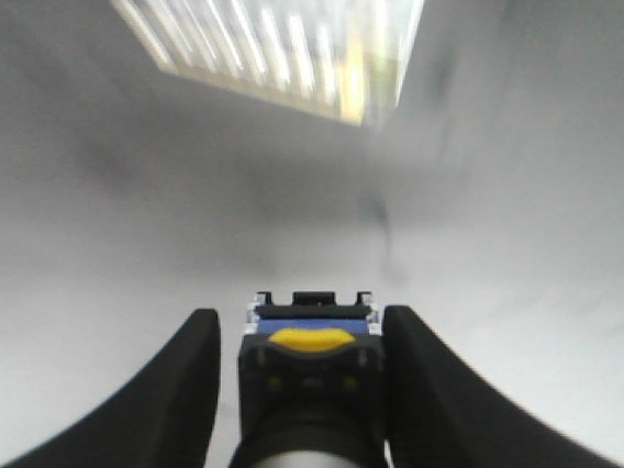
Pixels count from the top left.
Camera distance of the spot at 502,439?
approximately 7 centimeters
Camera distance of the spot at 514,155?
approximately 21 centimeters
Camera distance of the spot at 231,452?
approximately 22 centimeters
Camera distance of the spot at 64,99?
approximately 21 centimeters
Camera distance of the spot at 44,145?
approximately 21 centimeters
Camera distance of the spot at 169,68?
approximately 20 centimeters
